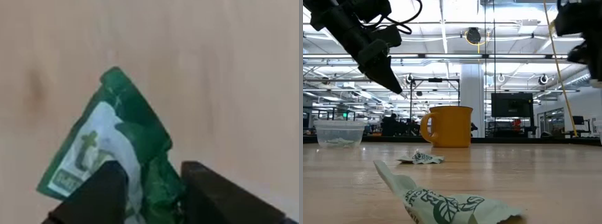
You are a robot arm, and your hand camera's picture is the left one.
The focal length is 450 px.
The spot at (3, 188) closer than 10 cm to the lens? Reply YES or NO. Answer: NO
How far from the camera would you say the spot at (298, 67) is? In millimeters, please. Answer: 212 mm
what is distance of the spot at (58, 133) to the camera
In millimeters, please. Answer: 211 mm
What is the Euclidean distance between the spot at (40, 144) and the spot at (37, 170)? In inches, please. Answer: 0.5 in
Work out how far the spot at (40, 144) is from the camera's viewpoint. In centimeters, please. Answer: 21.1 cm
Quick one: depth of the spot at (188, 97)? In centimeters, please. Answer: 21.2 cm
